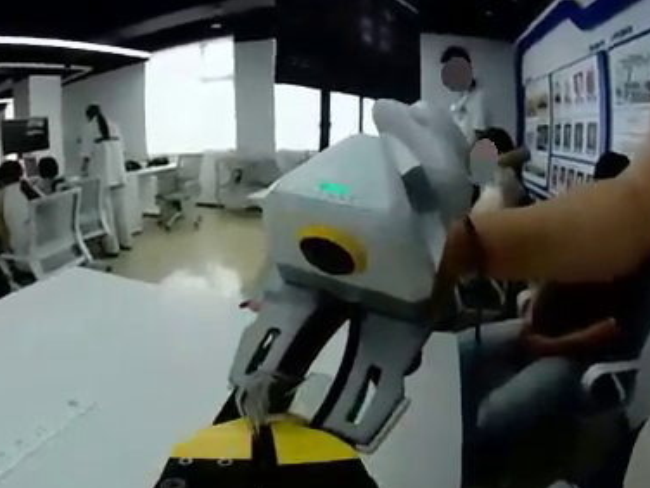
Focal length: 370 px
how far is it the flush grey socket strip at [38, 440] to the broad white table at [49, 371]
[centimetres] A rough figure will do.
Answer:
20 cm
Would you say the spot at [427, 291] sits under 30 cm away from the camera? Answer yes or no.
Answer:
Yes
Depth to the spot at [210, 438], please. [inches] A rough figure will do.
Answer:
3 in
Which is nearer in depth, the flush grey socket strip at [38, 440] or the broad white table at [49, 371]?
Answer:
The flush grey socket strip
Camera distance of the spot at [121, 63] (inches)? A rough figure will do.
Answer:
190 in
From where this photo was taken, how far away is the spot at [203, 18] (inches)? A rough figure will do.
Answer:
152 in
